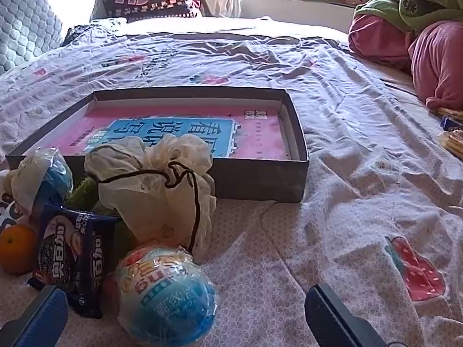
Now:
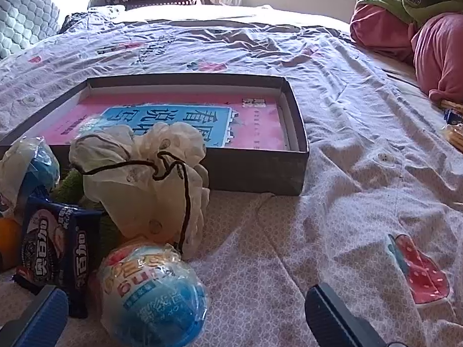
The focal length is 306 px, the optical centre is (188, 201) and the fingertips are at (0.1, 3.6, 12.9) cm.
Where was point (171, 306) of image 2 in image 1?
[185, 301]
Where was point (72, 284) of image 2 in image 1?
[89, 285]
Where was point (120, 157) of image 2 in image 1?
[133, 167]
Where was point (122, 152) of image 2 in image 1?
[135, 162]
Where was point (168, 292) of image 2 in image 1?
[182, 289]
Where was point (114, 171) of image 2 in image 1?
[128, 179]
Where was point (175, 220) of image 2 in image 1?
[186, 225]
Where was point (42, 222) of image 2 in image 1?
[59, 227]
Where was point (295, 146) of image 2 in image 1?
[296, 156]
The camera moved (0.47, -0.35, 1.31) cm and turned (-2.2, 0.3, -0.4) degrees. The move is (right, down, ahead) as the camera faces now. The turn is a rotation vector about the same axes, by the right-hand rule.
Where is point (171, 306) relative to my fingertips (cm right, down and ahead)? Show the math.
Match in image 1: (185, 301)
Lens distortion: small
With the camera's turn undone = (185, 301) rotated by (2.2, -0.3, 0.4) degrees = (183, 288)
Shift in y = 288 - 306 = -18 px
Pixels from centre = 288 - 201 = 87 px
Depth = (focal length × move down - pixels from centre × move ahead) / shift = (306 × (-0.35) - 87 × 1.31) / (-18) = (-107.1 - 113.97) / (-18) = -221.07 / (-18) = 12.3 cm
Right of the camera ≈ -0.7 cm
Down from the camera ≈ 4.4 cm
Offset = (right, down, depth) - fingertips = (-0.7, 4.4, 12.3) - (0.1, 3.6, 12.9) = (-0.8, 0.8, -0.6) cm
Between the fingers? yes
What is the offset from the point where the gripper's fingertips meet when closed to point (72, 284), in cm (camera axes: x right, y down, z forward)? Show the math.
Match in image 1: (89, 285)
Lens distortion: too large to triangulate
Depth by eye ≈ 15.8 cm
Right of the camera ≈ -6.5 cm
Down from the camera ≈ 4.6 cm
Offset = (right, down, depth) - fingertips = (-6.5, 4.6, 15.8) - (0.1, 3.6, 12.9) = (-6.6, 1.0, 2.9) cm
Between the fingers? no
